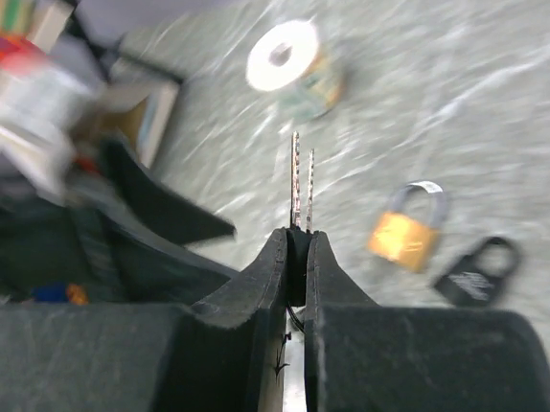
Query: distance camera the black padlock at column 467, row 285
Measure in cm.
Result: The depth is 36.7 centimeters.
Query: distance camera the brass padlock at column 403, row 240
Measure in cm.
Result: The depth is 41.9 centimeters.
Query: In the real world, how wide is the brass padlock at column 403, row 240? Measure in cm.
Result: The brass padlock at column 403, row 240: about 6.2 centimeters.
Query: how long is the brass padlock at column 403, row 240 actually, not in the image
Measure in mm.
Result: Approximately 105 millimeters.
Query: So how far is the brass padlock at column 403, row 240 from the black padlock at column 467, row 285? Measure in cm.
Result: Straight line: 8.1 centimeters.
